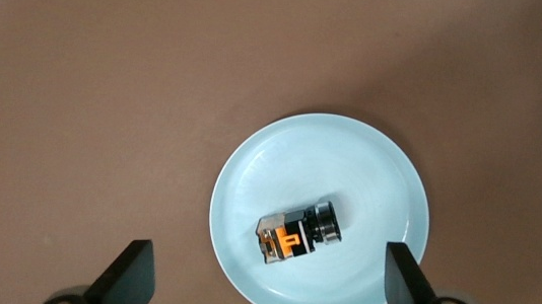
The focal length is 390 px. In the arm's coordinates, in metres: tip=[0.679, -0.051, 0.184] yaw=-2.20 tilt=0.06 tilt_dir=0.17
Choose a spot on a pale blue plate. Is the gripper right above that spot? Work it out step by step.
Pale blue plate: at (306, 160)
Going straight down, the gripper lands at: (292, 177)
Gap right in the image ≈ 0.012 m
Gap up in the image ≈ 0.015 m
Image right, in the arm's axes = (cos(yaw), sin(yaw)) = (cos(-2.20), sin(-2.20)) = (-0.589, -0.808)
Image up, in the arm's axes = (-sin(yaw), cos(yaw)) = (0.808, -0.589)
Move = gap right × image right + gap up × image up = 0.012 × (-0.589, -0.808) + 0.015 × (0.808, -0.589) = (0.005, -0.019) m
Goal = tip + move = (0.679, -0.051) + (0.005, -0.019) = (0.684, -0.070) m
Distance to move = √(0.005² + (-0.019)²) = 0.01965 m
Lined up (within 0.02 m)? 0.01965 < 0.02, so yes
